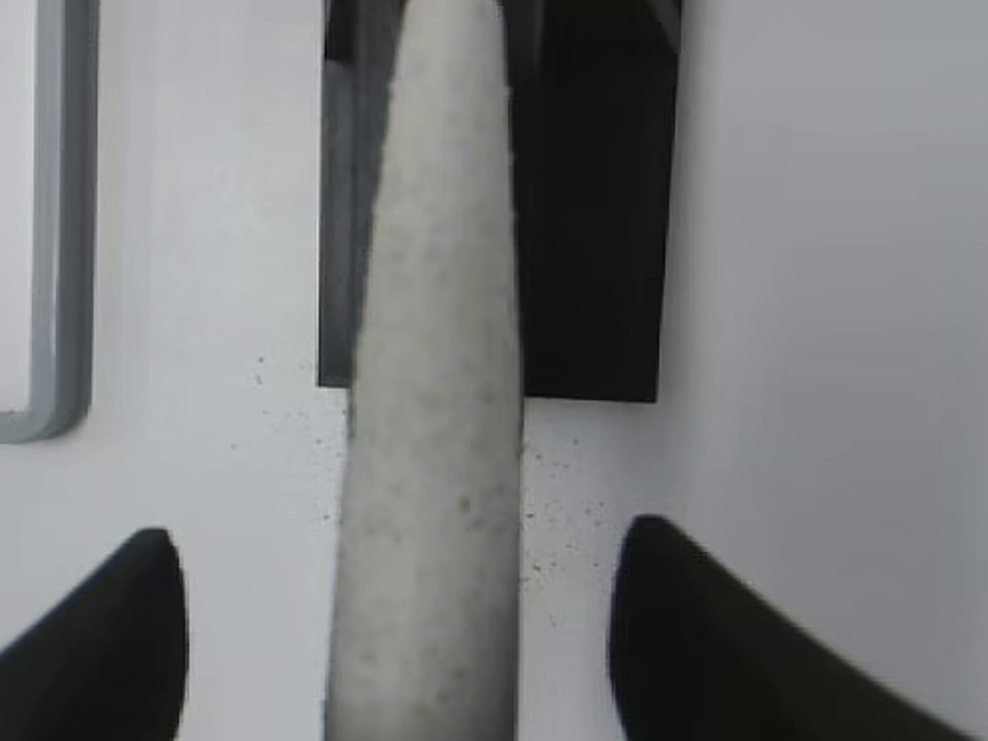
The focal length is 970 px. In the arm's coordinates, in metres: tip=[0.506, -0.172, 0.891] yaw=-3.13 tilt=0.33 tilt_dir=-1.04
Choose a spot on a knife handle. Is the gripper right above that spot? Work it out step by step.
Knife handle: pixel (427, 477)
Going straight down, the gripper lands at: (400, 604)
Error right in the image: about 0.007 m
Error up in the image: about 0.023 m
Image right, in the arm's axes = (cos(yaw), sin(yaw)) = (cos(-3.13), sin(-3.13)) = (-1.000, -0.012)
Image up, in the arm's axes = (-sin(yaw), cos(yaw)) = (0.012, -1.000)
Move = error right * image right + error up * image up = 0.007 * (-1.000, -0.012) + 0.023 * (0.012, -1.000) = (-0.007, -0.023) m
New position = tip + move = (0.506, -0.172) + (-0.007, -0.023) = (0.499, -0.195) m
Length of the move = sqrt((-0.007)^2 + (-0.023)^2) = 0.024 m
Lined up (within 0.02 m)? 0.024 >= 0.02, so no
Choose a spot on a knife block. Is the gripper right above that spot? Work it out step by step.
Knife block: pixel (598, 180)
Going straight down, the gripper lands at: (400, 604)
Error right in the image: about 0.028 m
Error up in the image: about 0.060 m
Image right, in the arm's axes = (cos(yaw), sin(yaw)) = (cos(-3.13), sin(-3.13)) = (-1.000, -0.012)
Image up, in the arm's axes = (-sin(yaw), cos(yaw)) = (0.012, -1.000)
Move = error right * image right + error up * image up = 0.028 * (-1.000, -0.012) + 0.060 * (0.012, -1.000) = (-0.027, -0.060) m
New position = tip + move = (0.506, -0.172) + (-0.027, -0.060) = (0.479, -0.232) m
Length of the move = sqrt((-0.027)^2 + (-0.060)^2) = 0.066 m
Lined up (within 0.02 m)? 0.066 >= 0.02, so no
